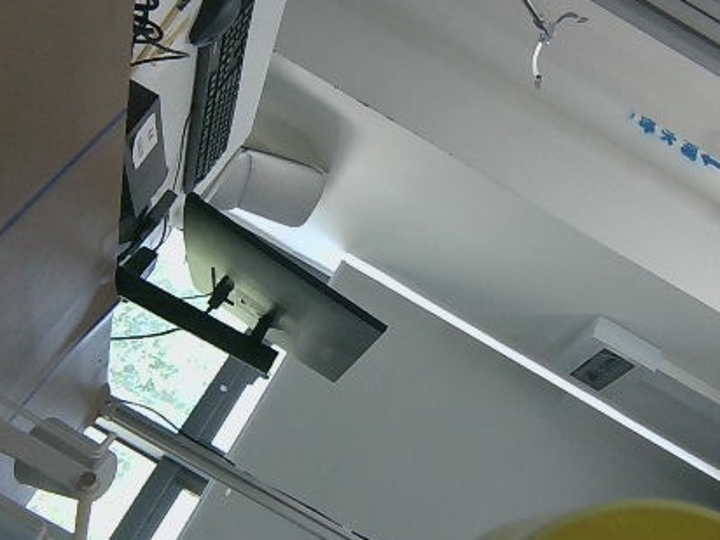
How far does the camera sit from the spot at pixel x=90, y=131, in cm? Round it. -> 75cm.
I need the depth offset of the spot at pixel x=602, y=168 relative to the spot at pixel x=182, y=14, please. (in cm) Round it. -> 142cm.
Say the depth of the spot at pixel x=13, y=434. (in cm) Round it. -> 72cm.
distance the spot at pixel x=90, y=131 and the spot at pixel x=642, y=144
(in cm) Round it. -> 207cm.
